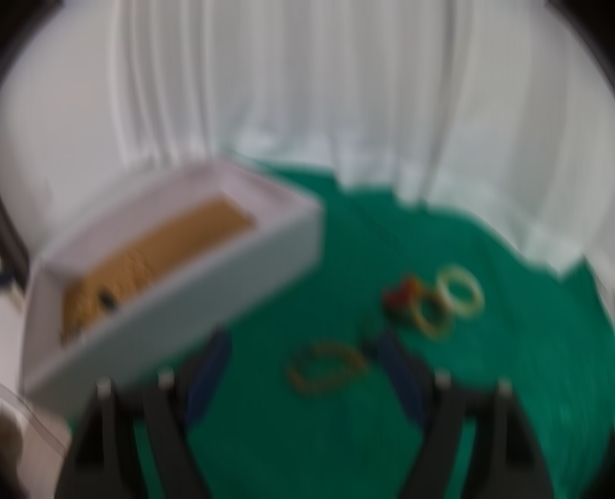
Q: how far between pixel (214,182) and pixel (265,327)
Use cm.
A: 35.4
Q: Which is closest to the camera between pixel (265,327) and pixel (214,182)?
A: pixel (265,327)
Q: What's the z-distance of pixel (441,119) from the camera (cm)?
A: 33.0
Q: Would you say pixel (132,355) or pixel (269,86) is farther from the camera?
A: pixel (269,86)
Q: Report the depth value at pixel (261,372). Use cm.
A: 23.8
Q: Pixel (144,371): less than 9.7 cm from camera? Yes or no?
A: No
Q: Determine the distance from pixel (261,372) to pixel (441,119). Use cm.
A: 51.1
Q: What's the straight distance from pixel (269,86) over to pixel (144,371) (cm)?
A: 63.7
